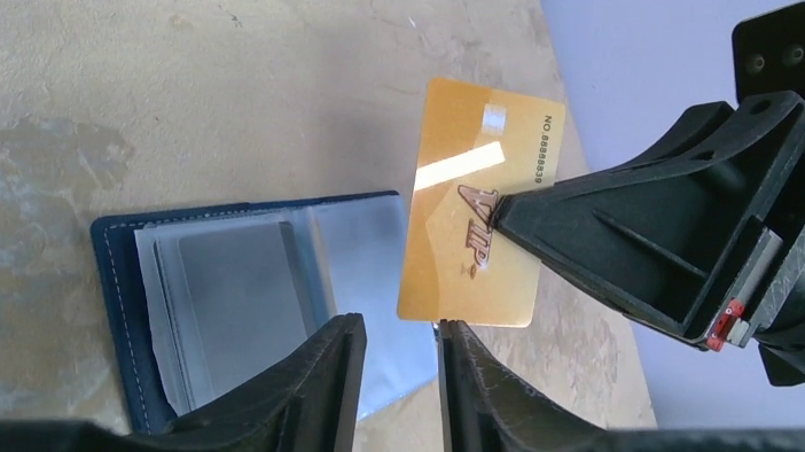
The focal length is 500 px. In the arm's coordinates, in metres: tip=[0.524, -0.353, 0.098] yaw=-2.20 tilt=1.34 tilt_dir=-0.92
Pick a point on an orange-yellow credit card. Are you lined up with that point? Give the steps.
Orange-yellow credit card: pixel (491, 129)
Where the gripper would land if lowered vertically: (265, 348)
Error right in the image ≈ 0.018 m
Error up in the image ≈ 0.070 m
Image right, in the arm's axes = (cos(yaw), sin(yaw)) = (cos(-2.20), sin(-2.20)) = (-0.589, -0.808)
Image up, in the arm's axes = (-sin(yaw), cos(yaw)) = (0.808, -0.589)
Move = error right × image right + error up × image up = 0.018 × (-0.589, -0.808) + 0.070 × (0.808, -0.589) = (0.046, -0.056) m
Goal = tip + move = (0.524, -0.353) + (0.046, -0.056) = (0.570, -0.409) m
Distance to move = √(0.046² + (-0.056)²) = 0.072 m
Lined up (within 0.02 m)? 0.072 ≥ 0.02, so no
